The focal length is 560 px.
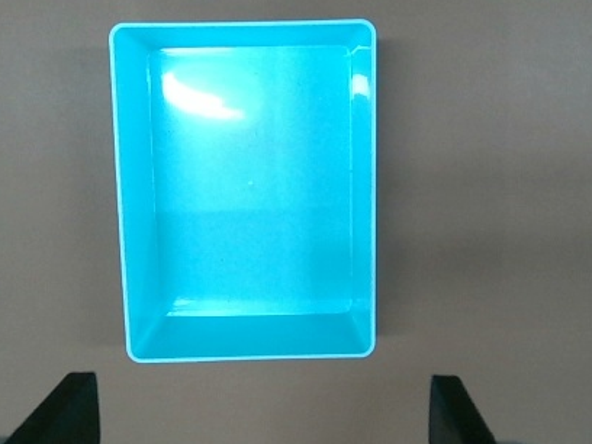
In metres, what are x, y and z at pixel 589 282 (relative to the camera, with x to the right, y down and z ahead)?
(0.343, 0.070, 0.655)

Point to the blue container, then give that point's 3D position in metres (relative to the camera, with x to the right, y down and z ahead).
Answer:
(248, 189), at (-0.052, -0.037, 0.625)

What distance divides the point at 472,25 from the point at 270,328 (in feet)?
1.298

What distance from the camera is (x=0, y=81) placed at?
0.596 meters

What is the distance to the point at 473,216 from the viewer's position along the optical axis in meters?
0.637

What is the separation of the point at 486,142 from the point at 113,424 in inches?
21.20

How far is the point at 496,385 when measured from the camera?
0.675 m

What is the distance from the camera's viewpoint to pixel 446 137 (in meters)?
0.620

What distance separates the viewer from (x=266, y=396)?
66.9 cm

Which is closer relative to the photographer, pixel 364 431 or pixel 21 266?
pixel 21 266

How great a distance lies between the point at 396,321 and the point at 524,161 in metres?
0.232

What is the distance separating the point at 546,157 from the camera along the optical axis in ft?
2.058

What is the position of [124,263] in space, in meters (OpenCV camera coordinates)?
(-0.162, 0.039, 0.534)

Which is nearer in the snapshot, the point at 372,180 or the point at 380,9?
the point at 372,180

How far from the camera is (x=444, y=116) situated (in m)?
0.616

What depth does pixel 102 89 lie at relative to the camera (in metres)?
0.601

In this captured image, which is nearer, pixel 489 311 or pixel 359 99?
pixel 359 99

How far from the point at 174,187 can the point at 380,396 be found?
0.342 meters
